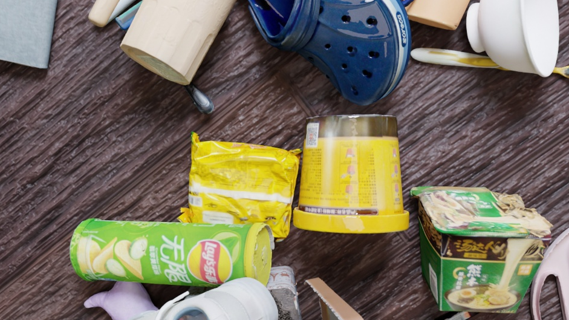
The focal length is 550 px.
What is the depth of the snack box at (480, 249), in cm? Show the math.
Edge pixels: (420, 242), (550, 242)
Actual span ≈ 13.8 cm
Apparent span = 550 - 420 = 130 px
Distance = focal length × actual span / apparent span = 550 × 13.8 / 130 = 58.4 cm
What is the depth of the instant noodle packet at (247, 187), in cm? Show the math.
Edge pixels: (188, 176), (294, 193)
Actual span ≈ 12.0 cm
Apparent span = √((294 - 188)² + (193 - 176)²) = 107 px
Distance = focal length × actual span / apparent span = 550 × 12.0 / 107 = 61.7 cm
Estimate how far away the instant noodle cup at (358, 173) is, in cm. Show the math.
Edge pixels: (350, 115), (350, 233)
Actual span ≈ 12.3 cm
Apparent span = 233 - 115 = 118 px
Distance = focal length × actual span / apparent span = 550 × 12.3 / 118 = 57.3 cm
